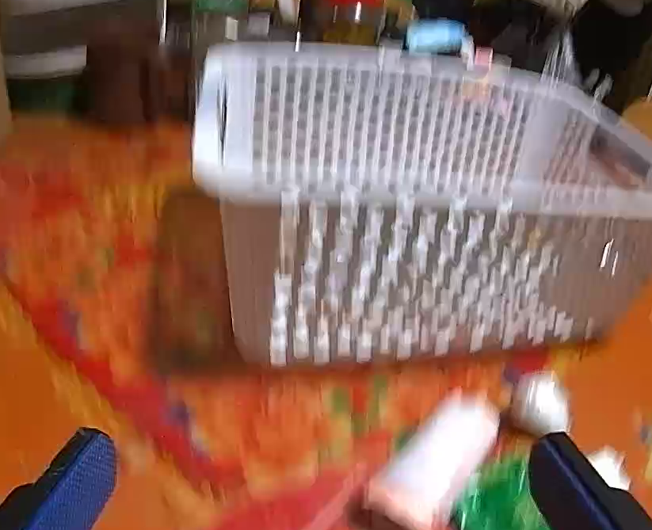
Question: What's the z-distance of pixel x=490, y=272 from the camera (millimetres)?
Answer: 227 mm

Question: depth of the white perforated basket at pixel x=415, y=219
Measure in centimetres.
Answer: 19.5 cm

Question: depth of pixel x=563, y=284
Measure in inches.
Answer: 9.6 in

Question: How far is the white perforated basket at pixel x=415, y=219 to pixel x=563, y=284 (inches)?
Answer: 4.3 in

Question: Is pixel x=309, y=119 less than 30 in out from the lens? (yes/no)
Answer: Yes

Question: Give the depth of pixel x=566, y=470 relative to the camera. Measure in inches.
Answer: 3.4 in

